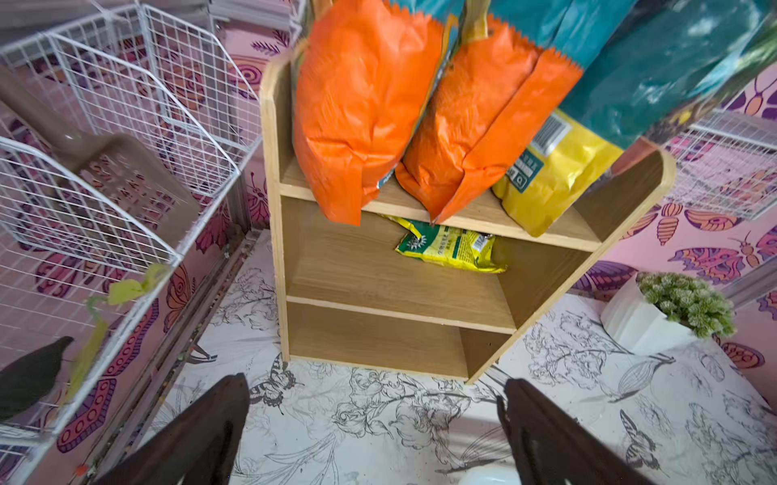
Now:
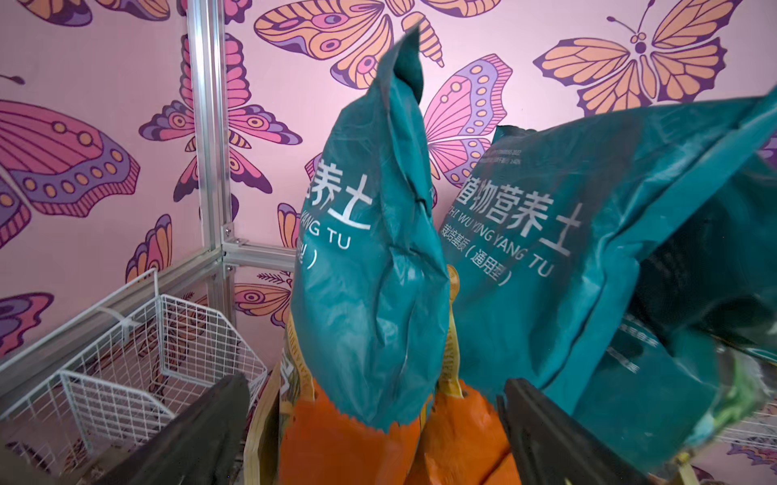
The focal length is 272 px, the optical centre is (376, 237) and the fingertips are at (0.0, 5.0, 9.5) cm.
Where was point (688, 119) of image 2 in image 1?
out of view
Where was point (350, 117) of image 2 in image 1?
out of view
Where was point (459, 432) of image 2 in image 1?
[477, 75]
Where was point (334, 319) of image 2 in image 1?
out of view
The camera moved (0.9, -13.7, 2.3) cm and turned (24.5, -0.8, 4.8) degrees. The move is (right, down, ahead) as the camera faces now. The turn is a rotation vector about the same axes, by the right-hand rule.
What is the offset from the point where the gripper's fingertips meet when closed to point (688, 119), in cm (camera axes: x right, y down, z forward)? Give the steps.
In image 1: out of view, so can't triangulate
Estimated depth ≈ 11.8 cm
Right of the camera ≈ 13.6 cm
Down from the camera ≈ -4.8 cm
From the fingertips = (right, down, depth) − fingertips = (13.6, -4.8, 11.8) − (0.0, 5.0, 9.5) = (13.6, -9.8, 2.3) cm
Would the fingertips close on that exact spot? no
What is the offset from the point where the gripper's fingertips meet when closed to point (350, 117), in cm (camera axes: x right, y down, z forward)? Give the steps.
In image 1: out of view, so can't triangulate
Estimated depth ≈ 14.9 cm
Right of the camera ≈ -1.4 cm
Down from the camera ≈ -6.2 cm
From the fingertips = (right, down, depth) − fingertips = (-1.4, -6.2, 14.9) − (0.0, 5.0, 9.5) = (-1.4, -11.2, 5.4) cm
Would the fingertips close on that exact spot? no
